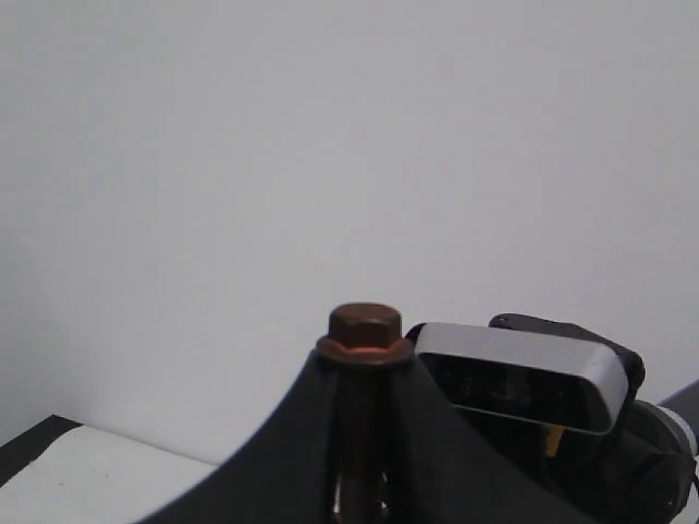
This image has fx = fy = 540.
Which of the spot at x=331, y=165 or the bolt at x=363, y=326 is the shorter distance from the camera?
The bolt at x=363, y=326

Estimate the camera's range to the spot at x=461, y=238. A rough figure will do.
566 millimeters

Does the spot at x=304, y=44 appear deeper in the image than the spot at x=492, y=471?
Yes

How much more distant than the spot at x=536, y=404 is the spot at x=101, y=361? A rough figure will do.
488 millimeters

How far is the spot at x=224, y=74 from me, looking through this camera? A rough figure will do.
565 millimeters

